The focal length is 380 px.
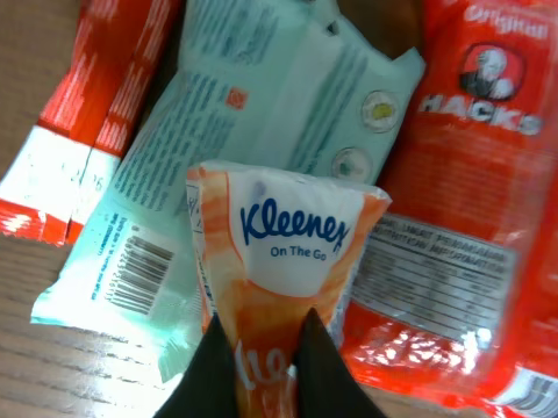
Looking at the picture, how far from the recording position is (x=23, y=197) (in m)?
0.11

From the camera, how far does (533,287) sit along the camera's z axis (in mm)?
112

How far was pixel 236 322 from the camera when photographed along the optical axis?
0.255 ft

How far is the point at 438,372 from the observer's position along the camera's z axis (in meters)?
0.11

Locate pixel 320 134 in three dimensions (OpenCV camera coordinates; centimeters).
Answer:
(1.2, -2.2, 11.1)

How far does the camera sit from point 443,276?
11.2 cm

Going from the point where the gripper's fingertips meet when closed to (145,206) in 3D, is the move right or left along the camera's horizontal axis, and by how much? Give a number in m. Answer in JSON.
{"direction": "left", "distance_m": 0.032}

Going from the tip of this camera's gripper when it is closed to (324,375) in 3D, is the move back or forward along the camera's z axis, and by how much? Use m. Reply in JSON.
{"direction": "back", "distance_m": 0.030}

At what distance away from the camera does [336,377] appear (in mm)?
64

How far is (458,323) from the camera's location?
112 millimetres

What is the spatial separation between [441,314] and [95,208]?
10.6cm

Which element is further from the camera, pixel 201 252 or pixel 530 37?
pixel 530 37

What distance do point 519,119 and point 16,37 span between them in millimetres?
160

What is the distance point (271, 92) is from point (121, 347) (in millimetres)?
98

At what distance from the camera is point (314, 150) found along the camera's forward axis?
0.366 feet

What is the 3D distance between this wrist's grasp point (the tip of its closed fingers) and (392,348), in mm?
45

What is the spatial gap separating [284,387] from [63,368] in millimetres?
89

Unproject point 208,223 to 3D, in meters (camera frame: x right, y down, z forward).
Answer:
(-0.015, 0.003, 0.082)

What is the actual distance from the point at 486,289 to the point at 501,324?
0.01 m

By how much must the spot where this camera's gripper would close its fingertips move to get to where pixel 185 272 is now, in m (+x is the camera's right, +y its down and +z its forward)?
(-0.021, -0.016, 0.013)

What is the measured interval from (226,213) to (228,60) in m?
0.05

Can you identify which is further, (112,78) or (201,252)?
(112,78)

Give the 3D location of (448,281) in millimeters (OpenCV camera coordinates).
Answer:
(49, 21, 112)

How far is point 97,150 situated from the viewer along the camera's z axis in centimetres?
11.3
